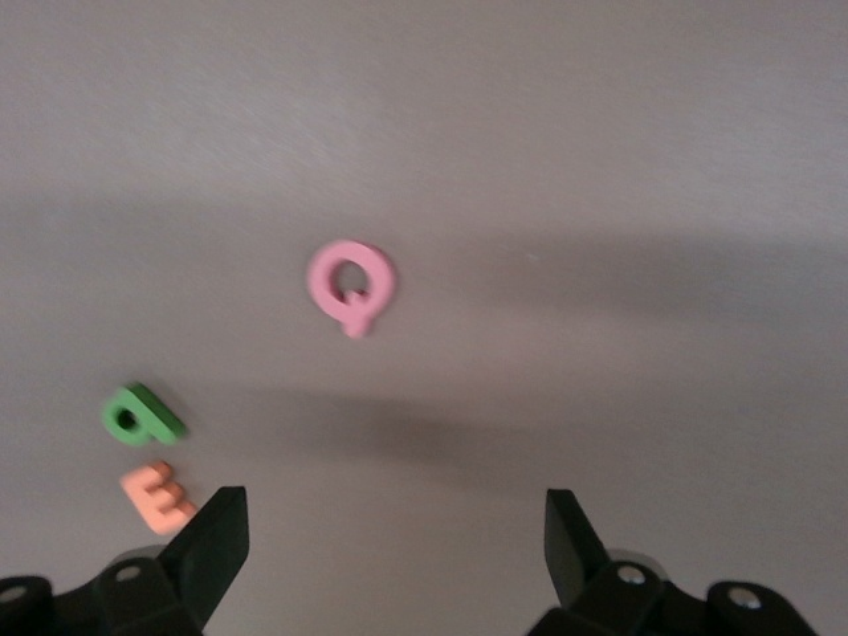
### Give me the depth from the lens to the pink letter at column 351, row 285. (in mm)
Approx. 216 millimetres.

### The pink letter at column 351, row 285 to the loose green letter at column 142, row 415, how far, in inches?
Approx. 4.5 inches.

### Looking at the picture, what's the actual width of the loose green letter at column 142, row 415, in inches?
Approx. 1.2 inches.

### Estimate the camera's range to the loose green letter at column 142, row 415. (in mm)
Approx. 230 millimetres.

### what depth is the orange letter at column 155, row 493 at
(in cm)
Approx. 24.1 centimetres.

